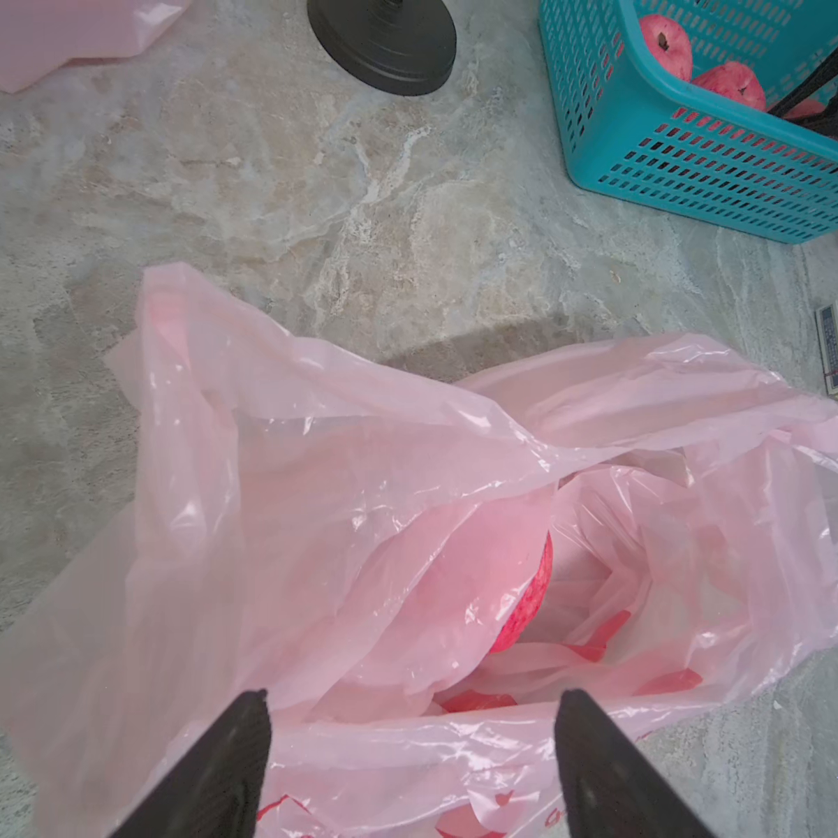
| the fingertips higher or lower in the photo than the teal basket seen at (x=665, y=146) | Lower |
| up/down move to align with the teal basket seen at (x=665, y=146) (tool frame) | Up by 109 millimeters |
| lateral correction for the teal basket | Right |
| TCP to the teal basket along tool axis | 317 millimeters |
